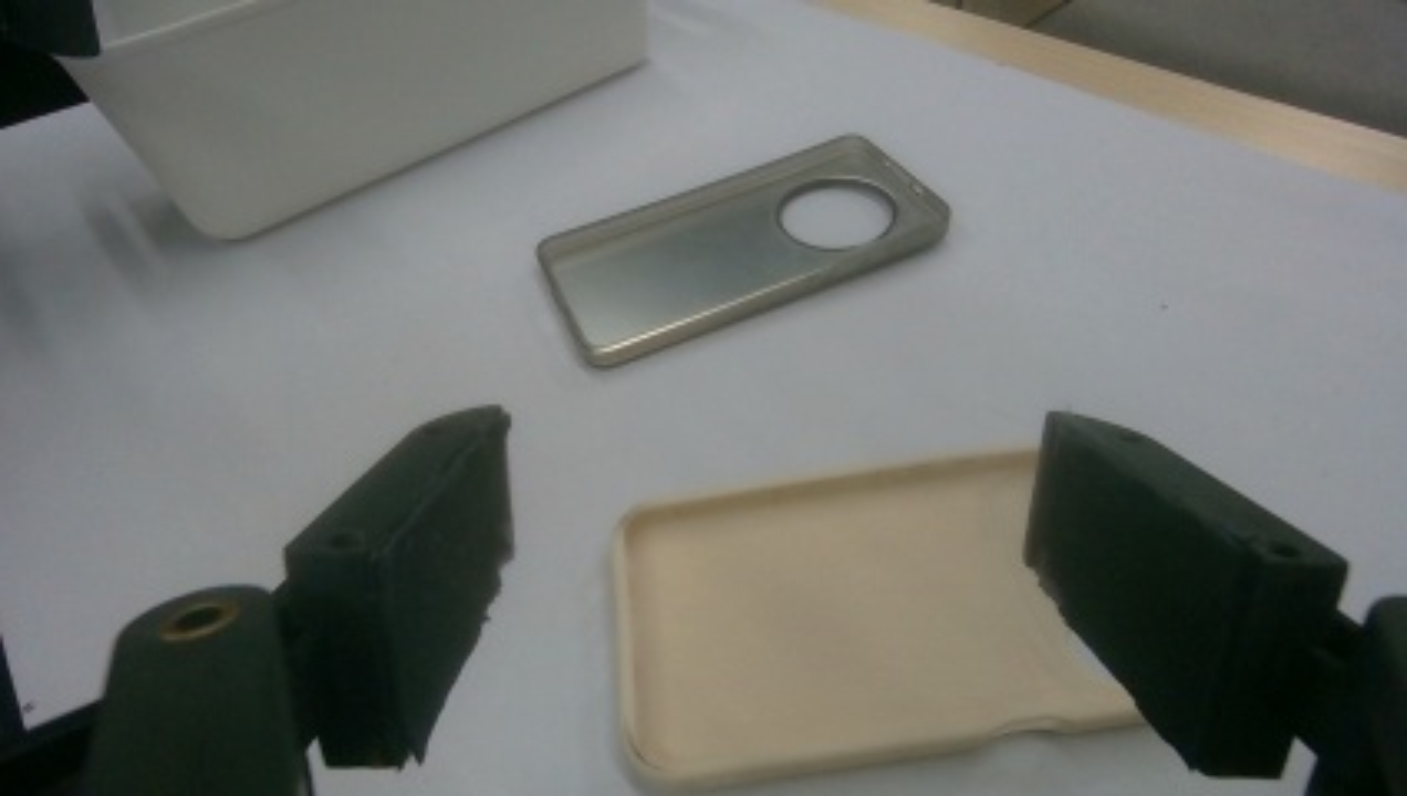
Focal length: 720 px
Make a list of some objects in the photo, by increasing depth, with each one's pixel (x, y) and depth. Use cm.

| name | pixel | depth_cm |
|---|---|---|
| beige plastic tray | [861, 618] | 20.4 |
| white plastic bin | [250, 114] | 31.0 |

